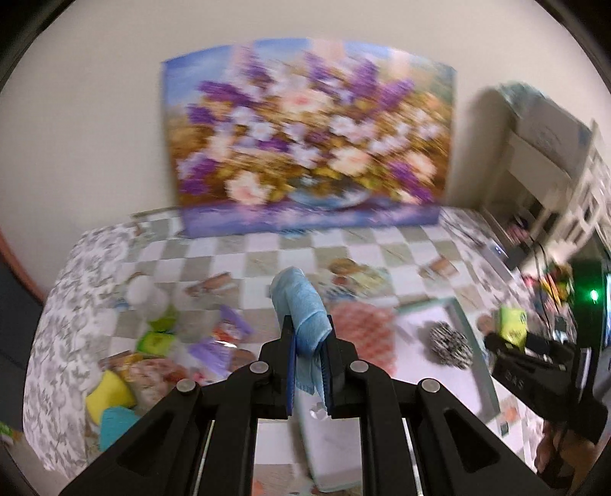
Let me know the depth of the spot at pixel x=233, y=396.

0.060 m

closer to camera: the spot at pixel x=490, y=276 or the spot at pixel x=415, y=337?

The spot at pixel x=415, y=337

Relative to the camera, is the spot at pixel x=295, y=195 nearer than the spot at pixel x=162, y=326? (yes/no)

No

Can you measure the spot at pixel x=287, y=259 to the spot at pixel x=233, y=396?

0.380 m

